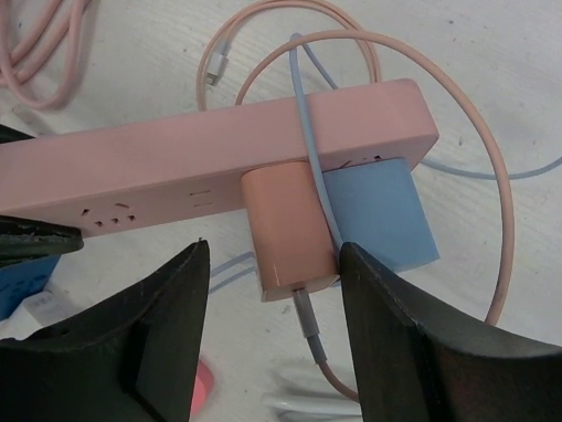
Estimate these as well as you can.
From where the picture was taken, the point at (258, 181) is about 5.9 in away.
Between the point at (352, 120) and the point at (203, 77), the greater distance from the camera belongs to the point at (203, 77).
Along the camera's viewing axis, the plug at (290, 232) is 5.7 in out.
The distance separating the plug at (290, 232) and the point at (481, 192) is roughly 6.9 in.
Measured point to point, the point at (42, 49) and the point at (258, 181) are 10.2 in apart.
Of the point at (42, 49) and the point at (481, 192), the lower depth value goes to the point at (481, 192).
